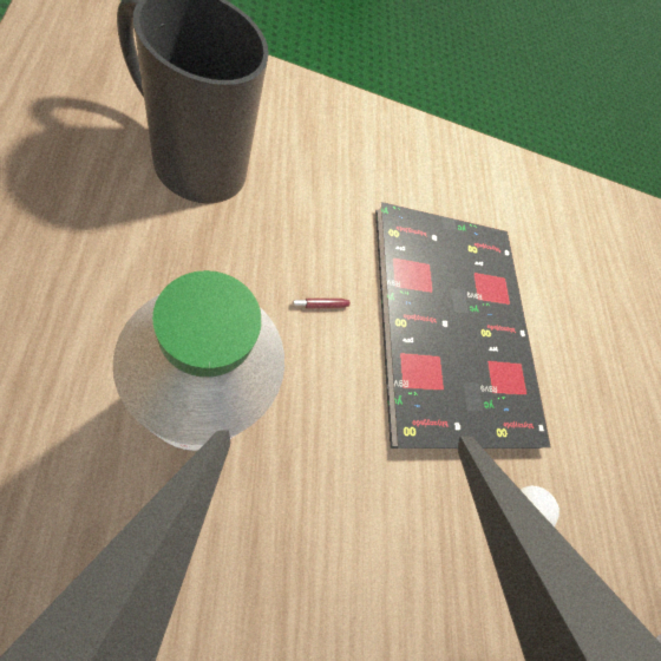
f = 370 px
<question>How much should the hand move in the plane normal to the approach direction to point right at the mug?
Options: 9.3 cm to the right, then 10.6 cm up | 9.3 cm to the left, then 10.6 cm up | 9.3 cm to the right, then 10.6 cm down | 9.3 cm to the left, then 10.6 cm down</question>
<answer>9.3 cm to the left, then 10.6 cm up</answer>
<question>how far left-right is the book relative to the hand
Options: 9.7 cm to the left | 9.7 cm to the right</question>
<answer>9.7 cm to the right</answer>
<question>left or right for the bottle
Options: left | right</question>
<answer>left</answer>
